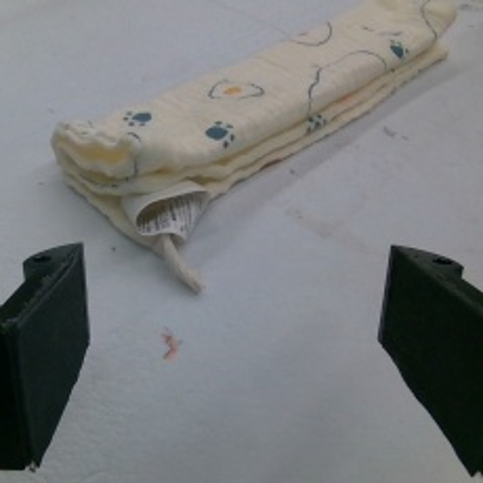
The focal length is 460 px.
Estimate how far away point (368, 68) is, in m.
0.27
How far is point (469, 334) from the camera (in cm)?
7.6
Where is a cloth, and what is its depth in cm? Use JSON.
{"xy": [177, 145], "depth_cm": 19.5}
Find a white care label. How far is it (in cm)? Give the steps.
Position in the image: (164, 213)
Opposite edges: (134, 224), (207, 203)
Apparent size = sqrt((207 - 134)^2 + (224 - 203)^2) = 76 px
Physical size: about 3.5 cm
Depth = focal length * physical size / apparent size = 460 * 3.5 / 76 = 21.2 cm
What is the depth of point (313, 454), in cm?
15.0
